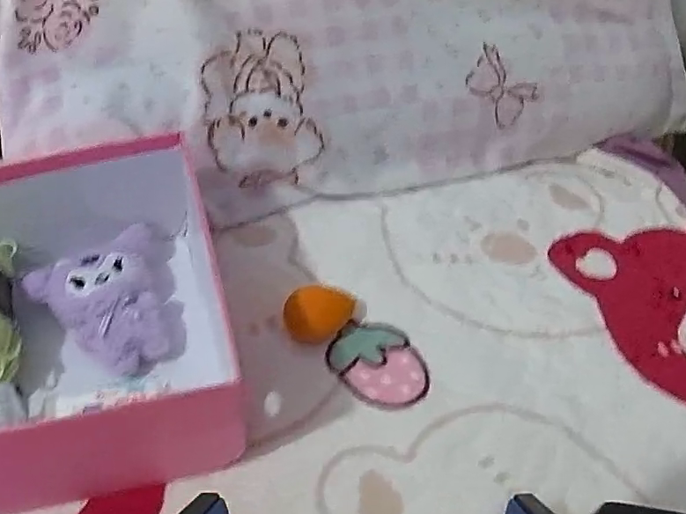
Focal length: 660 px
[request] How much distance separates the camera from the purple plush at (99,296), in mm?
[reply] 428 mm
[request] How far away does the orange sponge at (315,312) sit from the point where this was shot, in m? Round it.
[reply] 0.45 m
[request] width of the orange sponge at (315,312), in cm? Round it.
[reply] 5 cm
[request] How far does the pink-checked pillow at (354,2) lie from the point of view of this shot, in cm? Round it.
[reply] 47 cm
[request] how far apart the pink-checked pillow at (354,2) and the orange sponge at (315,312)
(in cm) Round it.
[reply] 25 cm
